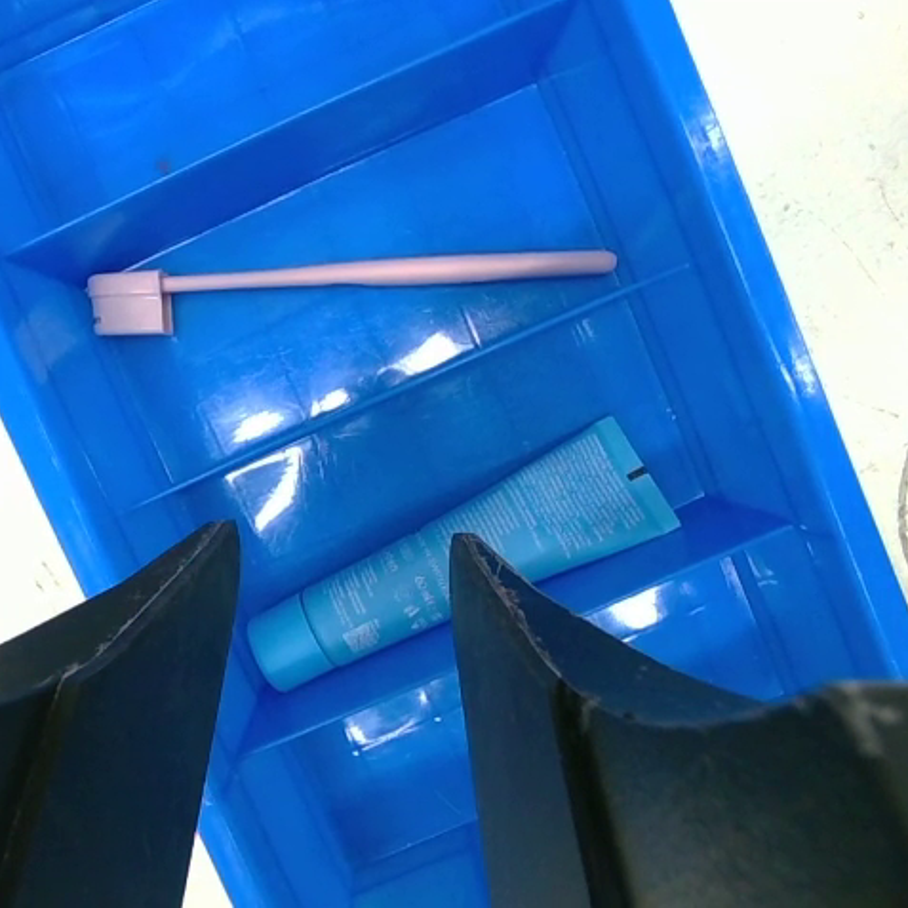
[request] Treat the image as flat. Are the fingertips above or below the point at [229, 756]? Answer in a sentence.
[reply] In the image, the fingertips are above the point at [229, 756].
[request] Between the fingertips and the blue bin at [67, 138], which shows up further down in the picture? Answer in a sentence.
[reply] The fingertips are further down in the picture.
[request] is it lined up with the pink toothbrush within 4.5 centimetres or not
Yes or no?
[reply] no
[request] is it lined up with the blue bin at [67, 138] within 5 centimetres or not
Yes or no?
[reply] no
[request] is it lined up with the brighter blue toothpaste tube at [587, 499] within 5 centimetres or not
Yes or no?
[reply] no
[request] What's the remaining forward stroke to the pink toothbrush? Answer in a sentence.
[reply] In the pointing direction, the distance still to close between the jaws and the pink toothbrush is 12.2 centimetres.
